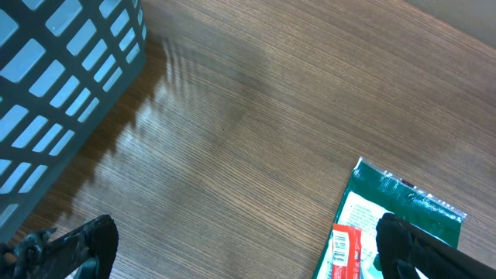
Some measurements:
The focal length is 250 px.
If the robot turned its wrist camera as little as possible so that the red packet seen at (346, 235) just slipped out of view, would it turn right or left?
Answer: left
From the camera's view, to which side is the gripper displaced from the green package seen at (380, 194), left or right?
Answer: left
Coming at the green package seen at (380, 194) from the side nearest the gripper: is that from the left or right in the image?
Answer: left
